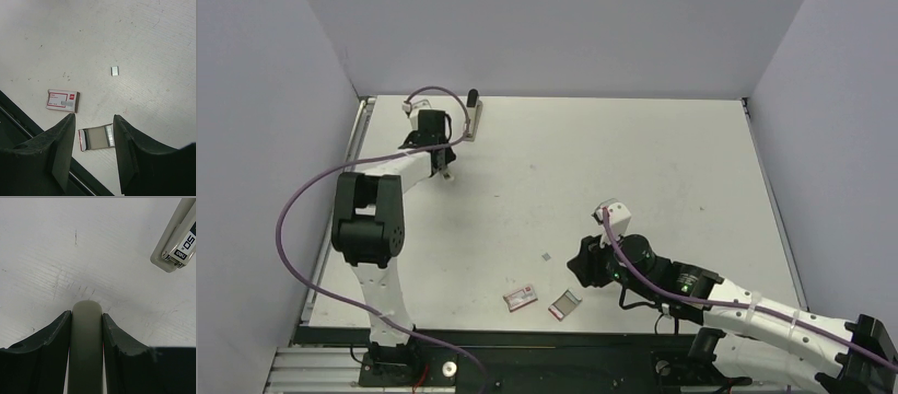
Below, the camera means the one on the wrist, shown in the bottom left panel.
> Work out how far pixel (174, 300) is from the camera's viewpoint. Use a full sentence.
Pixel (174, 300) has a depth from the camera of 20.0 cm.
> Work out how far the grey-beige round-ended bar at (86, 361) is from the camera's viewpoint. Use a full sentence.
The grey-beige round-ended bar at (86, 361) has a depth from the camera of 11.7 cm.
> Work out how far pixel (30, 315) is from the camera's viewpoint. Use a full sentence.
Pixel (30, 315) has a depth from the camera of 17.9 cm.
> Work out how far pixel (28, 229) is from the camera's viewpoint. Use a full sentence.
Pixel (28, 229) has a depth from the camera of 17.6 cm.
> Work out how far pixel (90, 333) is from the camera's viewpoint. Use a full sentence.
Pixel (90, 333) has a depth from the camera of 12.9 cm.
> Work out how far pixel (176, 218) is from the camera's viewpoint. Use a full sentence.
Pixel (176, 218) has a depth from the camera of 19.0 cm.
> Range to pixel (191, 273)? Use a full sentence.
Pixel (191, 273) sits 20.2 cm from the camera.
